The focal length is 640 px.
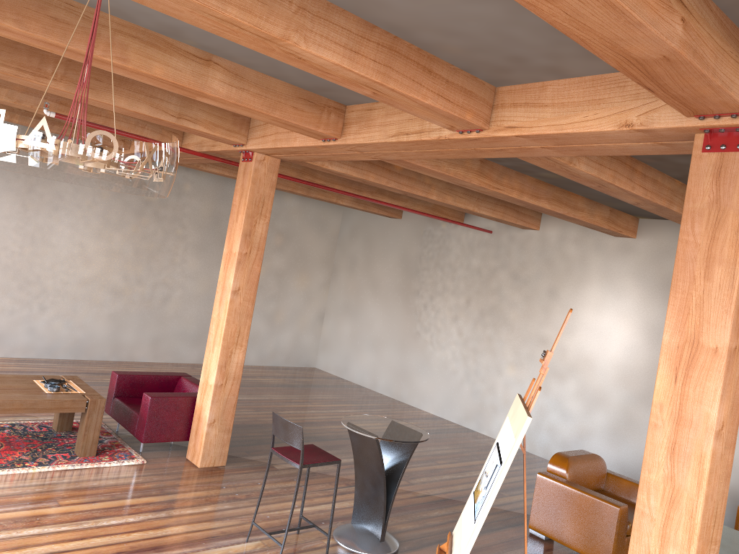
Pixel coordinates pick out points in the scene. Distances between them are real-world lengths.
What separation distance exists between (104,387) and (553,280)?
630 cm

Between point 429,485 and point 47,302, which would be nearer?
point 429,485

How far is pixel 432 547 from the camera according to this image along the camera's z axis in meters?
5.23

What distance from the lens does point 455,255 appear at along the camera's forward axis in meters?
10.5

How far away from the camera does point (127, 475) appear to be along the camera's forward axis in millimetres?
5620

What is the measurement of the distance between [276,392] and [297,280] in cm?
291

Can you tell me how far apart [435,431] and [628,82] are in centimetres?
694

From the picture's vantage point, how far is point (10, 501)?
15.6ft

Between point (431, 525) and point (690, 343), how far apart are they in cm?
353

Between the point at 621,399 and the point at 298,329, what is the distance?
633 centimetres

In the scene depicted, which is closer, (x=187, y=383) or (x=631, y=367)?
(x=187, y=383)

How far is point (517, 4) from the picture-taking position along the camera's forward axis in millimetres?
2735

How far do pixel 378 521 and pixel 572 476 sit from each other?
2012 mm

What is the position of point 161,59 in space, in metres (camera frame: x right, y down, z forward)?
(-1.31, -1.19, 4.03)

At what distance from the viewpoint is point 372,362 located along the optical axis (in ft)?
38.0

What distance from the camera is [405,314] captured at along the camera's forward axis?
11133 millimetres

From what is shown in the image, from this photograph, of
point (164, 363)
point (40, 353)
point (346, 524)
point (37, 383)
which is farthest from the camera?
point (164, 363)

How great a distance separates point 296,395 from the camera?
9970mm

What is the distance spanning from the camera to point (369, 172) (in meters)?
7.15

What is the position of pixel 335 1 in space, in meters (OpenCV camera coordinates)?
(-0.16, -1.17, 3.03)

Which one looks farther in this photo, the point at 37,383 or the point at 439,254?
the point at 439,254

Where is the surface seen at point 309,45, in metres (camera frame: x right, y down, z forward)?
(-0.28, -0.95, 3.00)

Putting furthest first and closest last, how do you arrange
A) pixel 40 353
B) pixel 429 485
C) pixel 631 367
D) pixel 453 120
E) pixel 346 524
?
pixel 40 353, pixel 631 367, pixel 429 485, pixel 346 524, pixel 453 120
